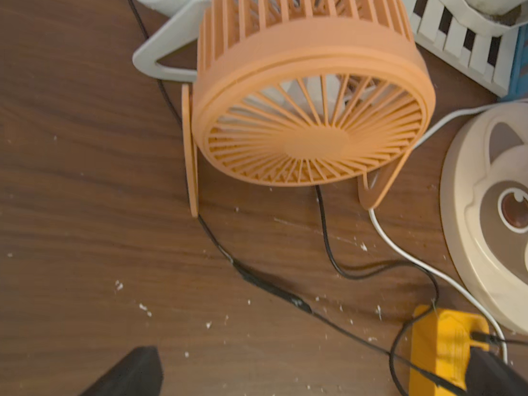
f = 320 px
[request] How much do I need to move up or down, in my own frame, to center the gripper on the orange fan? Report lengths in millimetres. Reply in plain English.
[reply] Go 48 mm up.
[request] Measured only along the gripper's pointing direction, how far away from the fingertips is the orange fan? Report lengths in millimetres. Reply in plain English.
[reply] The orange fan is 82 mm ahead.
